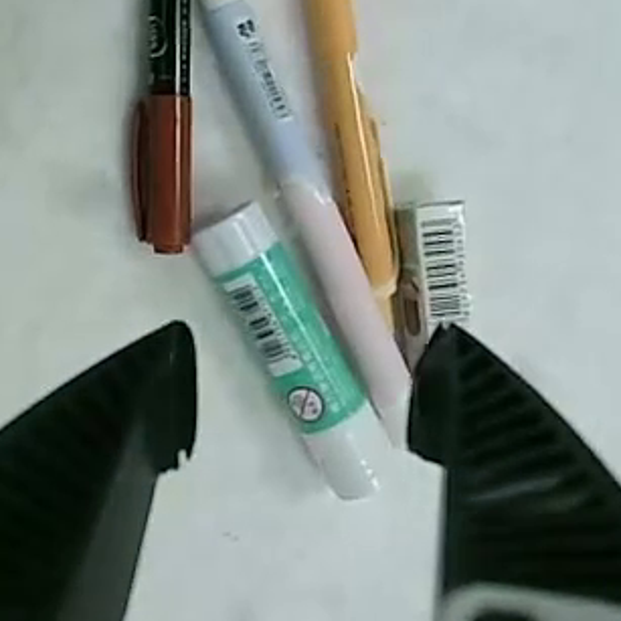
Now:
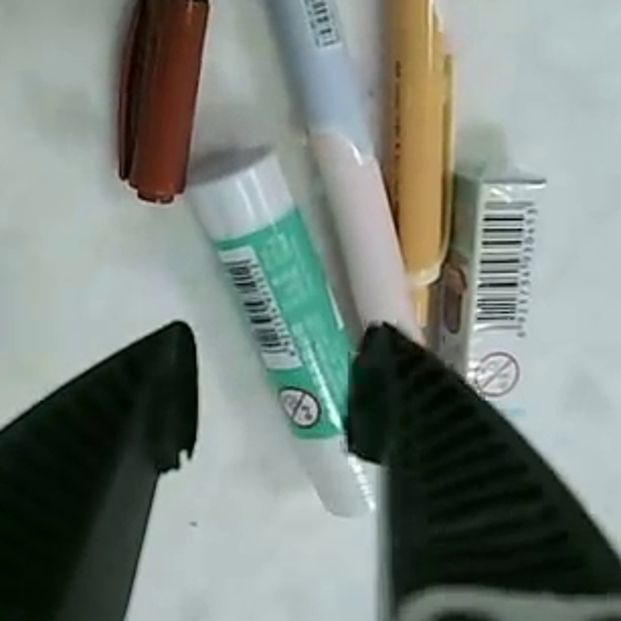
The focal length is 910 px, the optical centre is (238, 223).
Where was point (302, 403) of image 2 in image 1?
[307, 400]
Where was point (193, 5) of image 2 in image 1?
[179, 99]
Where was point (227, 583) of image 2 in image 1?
[264, 586]
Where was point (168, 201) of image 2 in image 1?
[178, 251]
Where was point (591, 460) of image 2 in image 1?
hidden
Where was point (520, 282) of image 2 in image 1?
[459, 282]
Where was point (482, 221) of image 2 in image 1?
[421, 237]
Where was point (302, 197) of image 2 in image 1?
[281, 235]
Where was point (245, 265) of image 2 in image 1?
[247, 290]
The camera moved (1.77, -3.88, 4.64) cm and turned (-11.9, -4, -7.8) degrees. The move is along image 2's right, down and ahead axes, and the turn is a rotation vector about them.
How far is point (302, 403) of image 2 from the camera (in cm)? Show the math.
Match in image 1: (307, 400)
Lens distortion: small
With the camera's turn undone = (307, 400) rotated by (11.9, 4, 7.8) degrees = (358, 222)
Disparity in y = 222 - 403 = -181 px
Pixels from centre = 222 - 223 = -1 px
Depth = (focal length * move down - pixels from centre * move ahead) / disparity = (910 * (-3.88) - (-1) * 4.64) / (-181) = (-3530.8 - (-4.64)) / (-181) = -3526.16 / (-181) = 19.5 cm
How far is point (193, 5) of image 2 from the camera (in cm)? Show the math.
Match in image 1: (179, 99)
Lens distortion: small
With the camera's turn undone = (179, 99) rotated by (11.9, 4, 7.8) degrees = (273, -104)
Disparity in y = -104 - 5 = -109 px
Pixels from centre = -104 - 223 = -327 px
Depth = (focal length * move down - pixels from centre * move ahead) / disparity = (910 * (-3.88) - (-327) * 4.64) / (-109) = (-3530.8 - (-1517.28)) / (-109) = -2013.52 / (-109) = 18.5 cm
